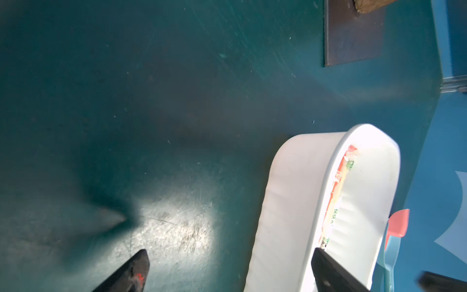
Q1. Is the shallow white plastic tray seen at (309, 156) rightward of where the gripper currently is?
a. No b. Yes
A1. b

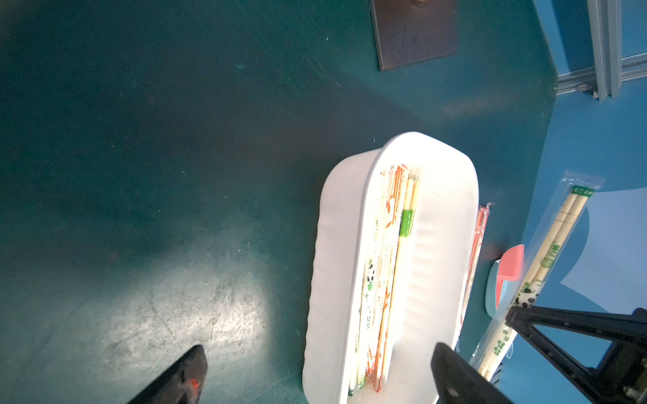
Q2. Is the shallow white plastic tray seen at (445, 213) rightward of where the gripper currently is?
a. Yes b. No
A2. a

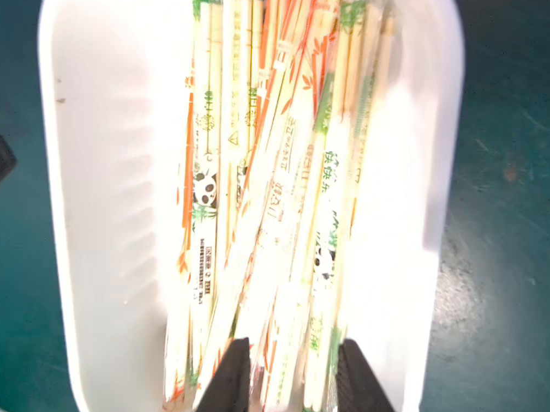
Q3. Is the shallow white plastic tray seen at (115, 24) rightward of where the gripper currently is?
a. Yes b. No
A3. b

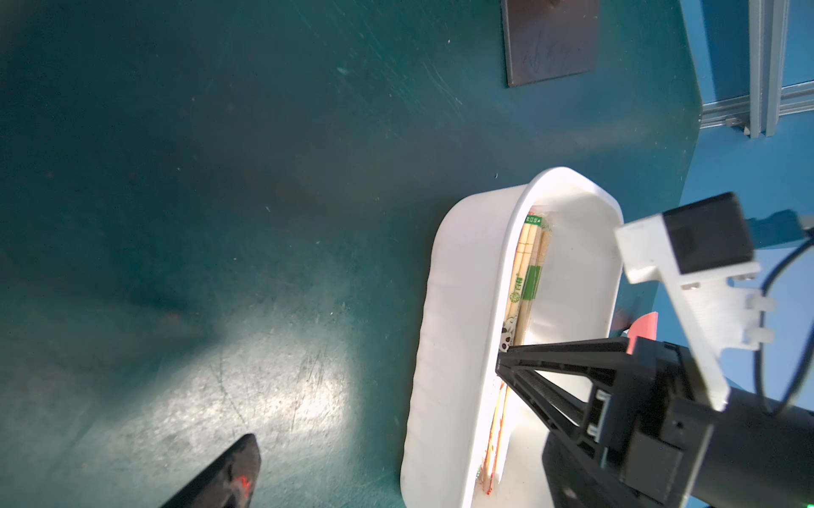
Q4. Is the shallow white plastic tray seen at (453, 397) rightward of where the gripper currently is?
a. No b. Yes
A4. b

